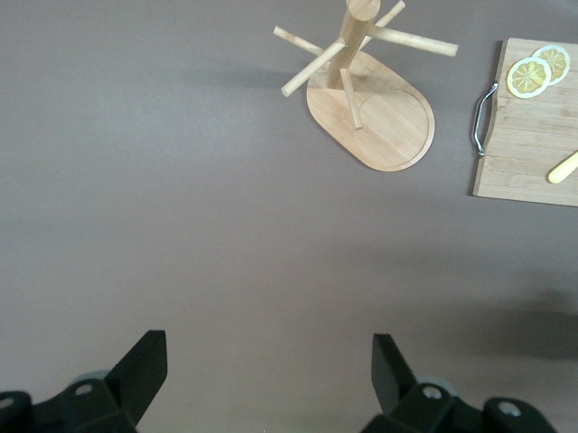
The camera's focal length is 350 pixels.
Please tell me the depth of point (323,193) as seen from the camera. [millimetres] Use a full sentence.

Relative to the camera, point (323,193) sits at a depth of 581mm.

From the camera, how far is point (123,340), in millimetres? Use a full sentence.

The z-distance from the camera to point (123,340) is 642mm.

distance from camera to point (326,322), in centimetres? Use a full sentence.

Point (326,322) lies at roughly 62.2cm from the camera.

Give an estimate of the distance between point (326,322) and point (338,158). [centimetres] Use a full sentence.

The distance separating point (326,322) and point (338,158) is roughly 28.8cm.

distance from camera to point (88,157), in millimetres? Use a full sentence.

Point (88,157) lies at roughly 583mm from the camera.

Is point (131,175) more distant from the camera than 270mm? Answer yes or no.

yes

